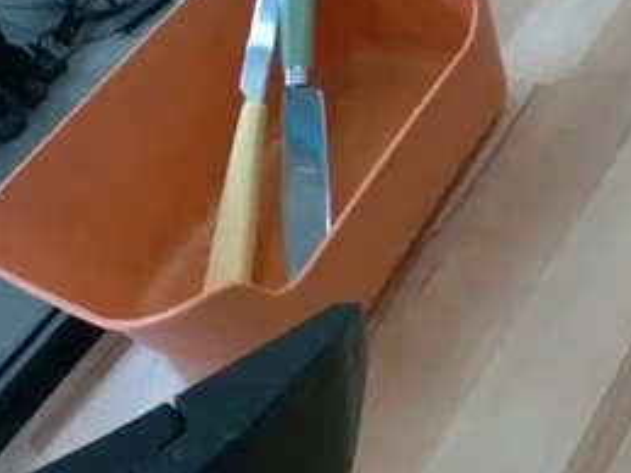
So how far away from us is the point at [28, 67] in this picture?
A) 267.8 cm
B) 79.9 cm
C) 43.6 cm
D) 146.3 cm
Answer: A) 267.8 cm
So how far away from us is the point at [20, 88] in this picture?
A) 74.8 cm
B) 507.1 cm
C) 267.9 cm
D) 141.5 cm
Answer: C) 267.9 cm
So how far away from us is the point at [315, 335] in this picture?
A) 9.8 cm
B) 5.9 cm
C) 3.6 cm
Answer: A) 9.8 cm
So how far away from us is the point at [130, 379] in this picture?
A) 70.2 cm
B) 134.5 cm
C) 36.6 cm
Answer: C) 36.6 cm
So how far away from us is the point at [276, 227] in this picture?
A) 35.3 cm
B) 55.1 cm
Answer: A) 35.3 cm
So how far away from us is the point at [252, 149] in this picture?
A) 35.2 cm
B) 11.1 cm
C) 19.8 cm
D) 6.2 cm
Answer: A) 35.2 cm
